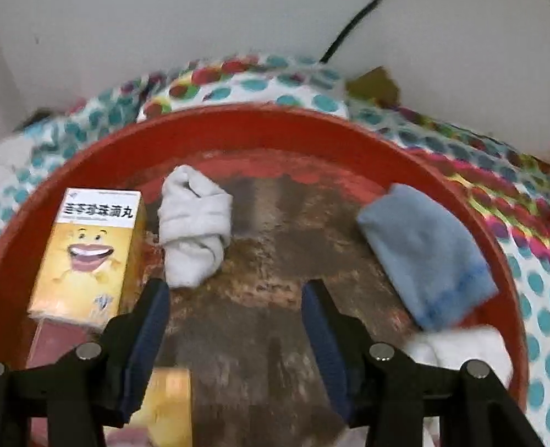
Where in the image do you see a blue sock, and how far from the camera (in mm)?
(427,256), 191 mm

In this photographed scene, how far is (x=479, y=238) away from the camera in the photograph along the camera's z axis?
203mm

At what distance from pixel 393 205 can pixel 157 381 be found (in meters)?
0.163

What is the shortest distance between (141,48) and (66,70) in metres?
0.164

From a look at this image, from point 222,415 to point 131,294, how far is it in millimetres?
82

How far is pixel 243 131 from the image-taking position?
0.829 feet

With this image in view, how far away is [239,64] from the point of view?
29.7cm

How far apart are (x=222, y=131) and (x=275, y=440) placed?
0.212 metres

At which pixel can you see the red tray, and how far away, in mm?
[412, 170], 235 mm

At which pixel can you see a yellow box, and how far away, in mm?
[90, 256], 160 mm

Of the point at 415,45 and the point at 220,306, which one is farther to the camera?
the point at 415,45

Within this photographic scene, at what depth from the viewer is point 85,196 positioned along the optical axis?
179 millimetres

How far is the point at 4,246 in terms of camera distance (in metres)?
0.142

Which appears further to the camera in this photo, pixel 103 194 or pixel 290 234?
pixel 290 234

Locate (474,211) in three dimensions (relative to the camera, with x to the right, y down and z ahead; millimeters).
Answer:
(144, -6, 212)

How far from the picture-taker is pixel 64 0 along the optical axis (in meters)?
0.316

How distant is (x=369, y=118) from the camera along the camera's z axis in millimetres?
318

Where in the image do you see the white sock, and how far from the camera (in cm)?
(193, 234), 17.6 cm

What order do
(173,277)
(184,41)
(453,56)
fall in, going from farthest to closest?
(184,41), (453,56), (173,277)

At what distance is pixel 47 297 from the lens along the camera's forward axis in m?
0.141

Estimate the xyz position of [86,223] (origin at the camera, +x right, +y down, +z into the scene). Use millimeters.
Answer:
(-106, 2, 169)
